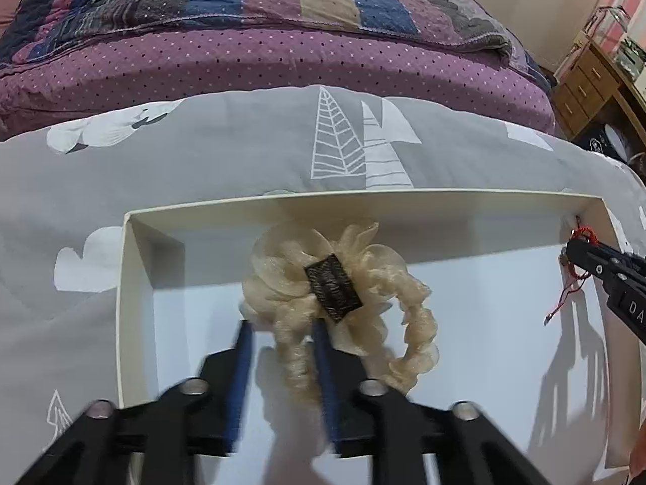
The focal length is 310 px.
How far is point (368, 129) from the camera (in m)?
0.18
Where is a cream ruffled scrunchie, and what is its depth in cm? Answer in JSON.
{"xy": [280, 301], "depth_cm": 12.2}
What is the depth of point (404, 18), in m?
0.64
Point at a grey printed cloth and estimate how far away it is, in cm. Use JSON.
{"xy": [15, 242], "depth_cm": 13.9}
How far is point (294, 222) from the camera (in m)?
0.13
